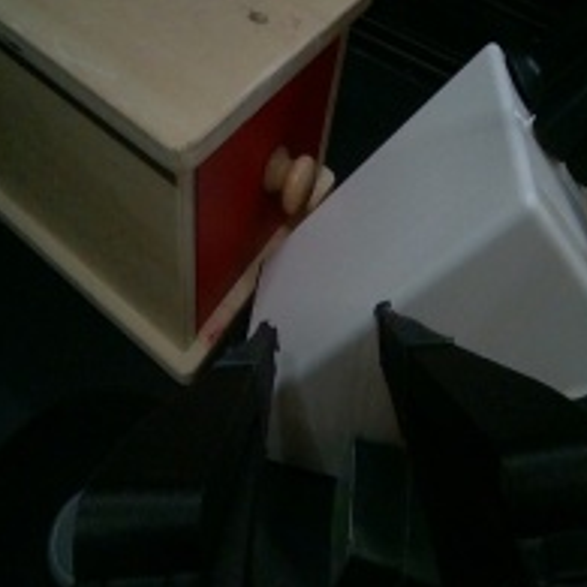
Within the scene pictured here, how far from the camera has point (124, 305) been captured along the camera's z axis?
250 mm

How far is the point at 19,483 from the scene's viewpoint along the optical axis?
20.3 centimetres

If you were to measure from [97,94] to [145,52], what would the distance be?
0.026m

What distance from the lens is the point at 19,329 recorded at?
0.245 metres

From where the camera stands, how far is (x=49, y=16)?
0.184 meters

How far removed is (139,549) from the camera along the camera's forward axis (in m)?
0.072

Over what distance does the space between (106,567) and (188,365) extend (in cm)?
16.7

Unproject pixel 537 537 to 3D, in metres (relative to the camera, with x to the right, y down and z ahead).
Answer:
(0.037, 0.028, 0.071)

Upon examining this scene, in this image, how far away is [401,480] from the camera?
0.187m

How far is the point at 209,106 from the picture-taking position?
17.3 centimetres

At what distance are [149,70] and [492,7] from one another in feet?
1.482

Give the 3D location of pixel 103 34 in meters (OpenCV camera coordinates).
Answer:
(-0.074, -0.076, 0.184)

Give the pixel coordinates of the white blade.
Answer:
[447, 224]

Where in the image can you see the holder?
(145, 88)

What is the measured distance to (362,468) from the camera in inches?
7.39

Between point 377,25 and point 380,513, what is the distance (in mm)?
352
